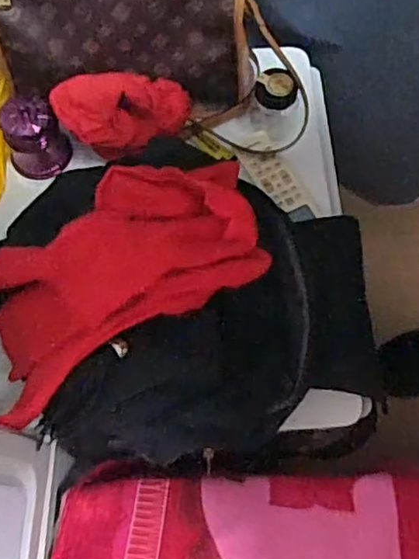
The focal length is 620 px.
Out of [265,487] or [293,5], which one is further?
[293,5]

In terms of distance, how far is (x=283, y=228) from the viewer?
62.0 cm

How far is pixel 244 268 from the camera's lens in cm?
50.5

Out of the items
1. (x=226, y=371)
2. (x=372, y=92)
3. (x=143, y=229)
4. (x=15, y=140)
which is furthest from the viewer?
(x=372, y=92)

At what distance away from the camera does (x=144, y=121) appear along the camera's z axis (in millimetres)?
634

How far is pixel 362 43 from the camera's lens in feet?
2.330

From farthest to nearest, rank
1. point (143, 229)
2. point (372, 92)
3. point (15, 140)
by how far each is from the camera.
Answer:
point (372, 92), point (15, 140), point (143, 229)

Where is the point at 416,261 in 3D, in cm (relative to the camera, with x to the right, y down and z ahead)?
(39.1, -3.5, 116.4)

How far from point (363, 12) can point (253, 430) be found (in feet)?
1.540

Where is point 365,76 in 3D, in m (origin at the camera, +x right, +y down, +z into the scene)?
(0.195, -0.253, 0.753)

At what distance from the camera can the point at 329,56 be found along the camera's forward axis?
2.446 ft

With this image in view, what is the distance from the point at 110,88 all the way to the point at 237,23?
147 millimetres

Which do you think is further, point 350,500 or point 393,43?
point 393,43

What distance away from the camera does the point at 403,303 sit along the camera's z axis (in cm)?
116.4

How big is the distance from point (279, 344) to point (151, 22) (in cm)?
34.4

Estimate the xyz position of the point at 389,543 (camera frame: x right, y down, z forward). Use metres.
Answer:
(0.149, 0.218, 0.523)

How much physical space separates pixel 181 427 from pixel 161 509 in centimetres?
8.6

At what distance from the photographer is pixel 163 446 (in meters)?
0.493

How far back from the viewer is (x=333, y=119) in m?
0.832

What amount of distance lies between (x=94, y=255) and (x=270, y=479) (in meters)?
0.259

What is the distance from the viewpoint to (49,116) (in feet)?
2.085

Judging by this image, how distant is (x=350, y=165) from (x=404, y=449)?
0.456 metres

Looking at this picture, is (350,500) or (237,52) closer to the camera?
(350,500)
